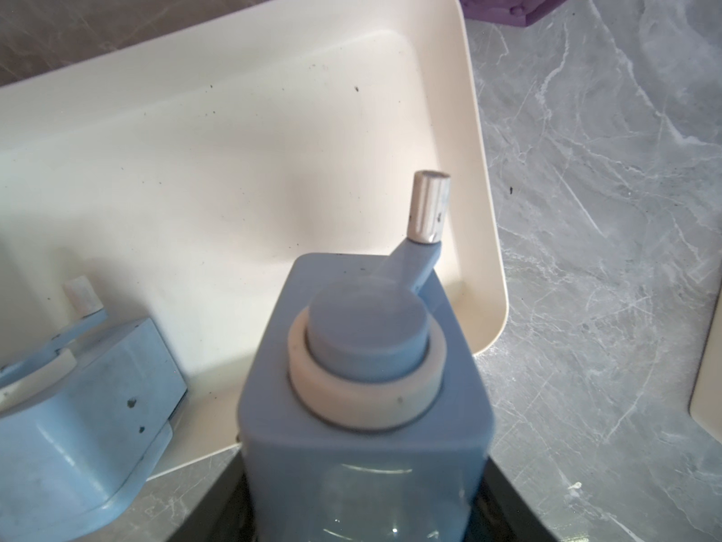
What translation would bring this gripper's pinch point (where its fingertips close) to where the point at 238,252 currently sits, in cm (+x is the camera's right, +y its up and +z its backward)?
(-7.5, 6.0, -8.9)

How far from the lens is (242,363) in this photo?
0.206 metres

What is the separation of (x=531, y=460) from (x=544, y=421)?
1.49 inches

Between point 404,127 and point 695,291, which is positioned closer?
point 404,127

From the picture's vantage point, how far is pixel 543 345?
0.237m

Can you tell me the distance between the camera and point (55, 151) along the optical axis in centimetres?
15.8

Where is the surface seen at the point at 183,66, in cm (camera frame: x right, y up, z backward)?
(-9.1, 9.8, -15.4)

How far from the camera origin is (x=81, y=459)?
0.400 feet

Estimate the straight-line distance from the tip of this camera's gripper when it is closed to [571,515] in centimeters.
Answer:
33.3

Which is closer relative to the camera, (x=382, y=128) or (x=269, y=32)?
(x=269, y=32)

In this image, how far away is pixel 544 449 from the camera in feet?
0.877

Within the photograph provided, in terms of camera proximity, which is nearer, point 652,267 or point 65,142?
point 65,142

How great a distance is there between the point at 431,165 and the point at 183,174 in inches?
5.65

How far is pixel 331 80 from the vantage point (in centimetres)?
16.6

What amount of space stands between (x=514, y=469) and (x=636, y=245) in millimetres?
199

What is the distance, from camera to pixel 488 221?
0.557 feet

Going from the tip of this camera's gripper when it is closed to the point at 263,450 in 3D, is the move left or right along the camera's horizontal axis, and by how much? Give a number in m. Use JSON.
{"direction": "left", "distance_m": 0.019}

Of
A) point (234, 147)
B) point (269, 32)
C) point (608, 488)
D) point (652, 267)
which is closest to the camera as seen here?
point (269, 32)

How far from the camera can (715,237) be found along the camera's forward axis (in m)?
0.231

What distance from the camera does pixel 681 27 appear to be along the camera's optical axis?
7.32 inches

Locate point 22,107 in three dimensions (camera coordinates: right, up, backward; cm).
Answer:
(-16.7, 7.5, -14.9)

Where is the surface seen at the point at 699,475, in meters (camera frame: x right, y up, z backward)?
(0.342, -0.193, -0.306)

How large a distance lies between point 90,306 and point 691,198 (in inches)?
15.74

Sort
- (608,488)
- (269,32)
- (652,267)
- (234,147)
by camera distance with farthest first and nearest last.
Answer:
(608,488), (652,267), (234,147), (269,32)

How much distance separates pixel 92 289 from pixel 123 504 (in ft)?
0.342

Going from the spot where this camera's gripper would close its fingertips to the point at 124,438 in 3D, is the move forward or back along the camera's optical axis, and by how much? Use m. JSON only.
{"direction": "forward", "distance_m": 0.047}

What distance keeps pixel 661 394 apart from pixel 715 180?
172 millimetres
